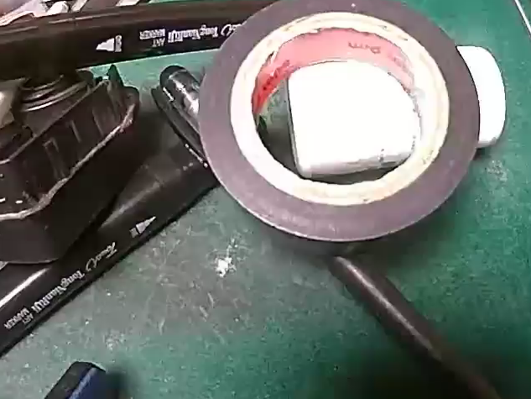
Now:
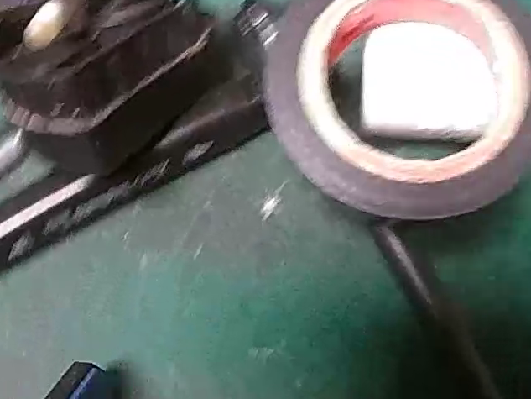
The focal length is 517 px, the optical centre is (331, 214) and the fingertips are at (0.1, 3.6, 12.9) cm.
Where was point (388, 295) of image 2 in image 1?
[356, 325]
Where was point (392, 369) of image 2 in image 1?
[375, 395]
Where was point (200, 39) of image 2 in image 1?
[127, 115]
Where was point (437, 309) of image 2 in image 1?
[409, 323]
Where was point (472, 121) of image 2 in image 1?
[399, 140]
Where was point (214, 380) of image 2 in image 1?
out of view
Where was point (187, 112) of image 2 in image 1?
[124, 190]
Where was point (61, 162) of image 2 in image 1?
[10, 259]
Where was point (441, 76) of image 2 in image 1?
[364, 106]
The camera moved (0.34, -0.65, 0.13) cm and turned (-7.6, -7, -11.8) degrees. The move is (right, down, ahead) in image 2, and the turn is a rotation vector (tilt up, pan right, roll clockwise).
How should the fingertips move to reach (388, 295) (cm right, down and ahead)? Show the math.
Match in image 1: (356, 325)
Lens distortion: small
With the camera's turn undone = (356, 325) rotated by (7.6, 7, 11.8) degrees = (402, 265)
Shift in y = 265 - 295 = -30 px
Pixels from centre = 265 - 214 = 51 px
Depth = (focal length × move down - pixels from centre × move ahead) / shift = (517 × (-0.65) - 51 × 0.13) / (-30) = (-336.05 - 6.63) / (-30) = -342.68 / (-30) = 11.4 cm
Right of the camera = (x - centre x) × depth / focal length = (388 - 331) × 11.4 / 517 = 1.3 cm
Down from the camera = (y - centre y) × depth / focal length = (295 - 214) × 11.4 / 517 = 1.8 cm
Offset = (right, down, depth) - fingertips = (1.3, 1.8, 11.4) - (0.1, 3.6, 12.9) = (1.2, -1.8, -1.5) cm
If I closed now, would that point be between the fingertips? no
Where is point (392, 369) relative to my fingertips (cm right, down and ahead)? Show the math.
Match in image 1: (375, 395)
Lens distortion: too large to triangulate
Depth by eye ≈ 11.4 cm
Right of the camera = (x - centre x) × depth / focal length = (392 - 331) × 11.4 / 517 = 1.3 cm
Down from the camera = (y - centre y) × depth / focal length = (369 - 214) × 11.4 / 517 = 3.4 cm
Offset = (right, down, depth) - fingertips = (1.3, 3.4, 11.4) - (0.1, 3.6, 12.9) = (1.2, -0.2, -1.5) cm
If I closed now, would that point be between the fingertips? yes
